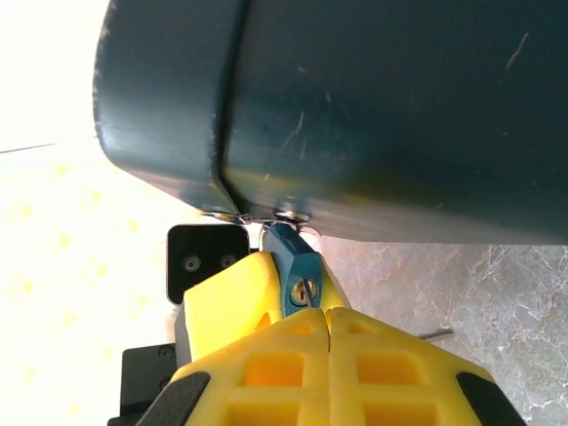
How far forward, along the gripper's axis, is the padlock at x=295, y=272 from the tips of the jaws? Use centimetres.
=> 2.1 centimetres
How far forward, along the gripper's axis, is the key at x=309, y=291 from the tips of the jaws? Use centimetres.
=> 1.9 centimetres
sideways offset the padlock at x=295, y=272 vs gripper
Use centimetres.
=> 1.1 centimetres to the left
